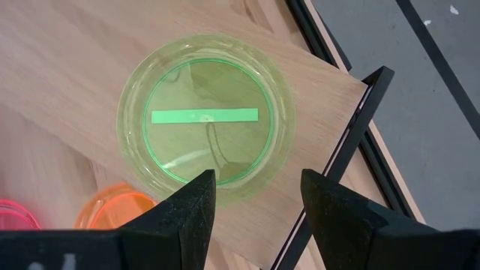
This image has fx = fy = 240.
[request] Left or right of the gripper: the green plate @ 205,118?
[reply] left
[request] Forward distance along the gripper's pointing direction, fingertips to the green plate @ 205,118?
[reply] approx. 12.9 centimetres
